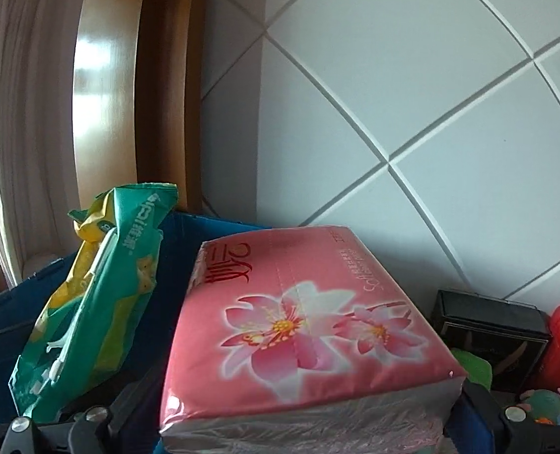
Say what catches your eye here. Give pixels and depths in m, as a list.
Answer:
- black box (493, 332): 0.478 m

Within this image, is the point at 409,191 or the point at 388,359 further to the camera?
the point at 409,191

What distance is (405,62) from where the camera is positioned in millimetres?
527

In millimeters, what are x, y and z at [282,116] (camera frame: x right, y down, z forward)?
(3, -252, 662)

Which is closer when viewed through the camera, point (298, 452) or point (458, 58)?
point (298, 452)

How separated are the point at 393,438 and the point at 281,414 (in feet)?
0.13

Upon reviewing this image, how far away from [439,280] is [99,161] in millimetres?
920

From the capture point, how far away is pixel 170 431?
2.46 inches

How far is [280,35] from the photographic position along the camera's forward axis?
0.60 meters

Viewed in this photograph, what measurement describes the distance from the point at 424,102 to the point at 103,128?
2.519 feet

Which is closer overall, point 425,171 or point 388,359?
point 388,359

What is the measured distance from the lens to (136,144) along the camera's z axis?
65.8cm

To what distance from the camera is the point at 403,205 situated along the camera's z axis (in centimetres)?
61.7

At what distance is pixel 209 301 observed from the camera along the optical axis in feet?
0.36

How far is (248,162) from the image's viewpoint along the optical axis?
0.73 metres

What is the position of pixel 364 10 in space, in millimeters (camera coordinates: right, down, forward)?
(167, -481, 523)

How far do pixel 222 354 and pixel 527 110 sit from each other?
699 millimetres

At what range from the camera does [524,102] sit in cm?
44.3
